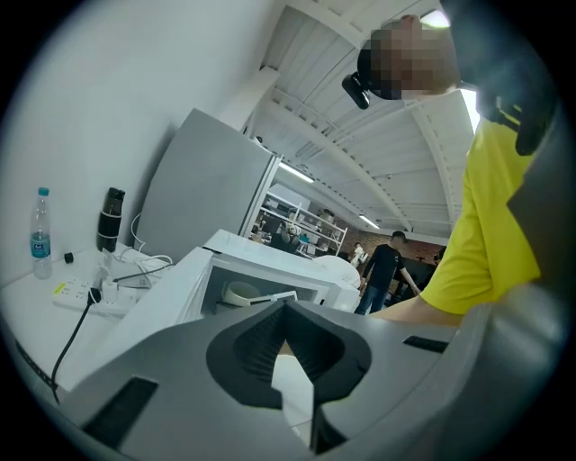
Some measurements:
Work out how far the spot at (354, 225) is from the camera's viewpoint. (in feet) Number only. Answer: 15.3
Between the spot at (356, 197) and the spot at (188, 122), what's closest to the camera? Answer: spot at (188, 122)
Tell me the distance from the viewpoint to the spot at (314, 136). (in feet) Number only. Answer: 6.9
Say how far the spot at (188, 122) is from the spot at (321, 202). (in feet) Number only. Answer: 14.4
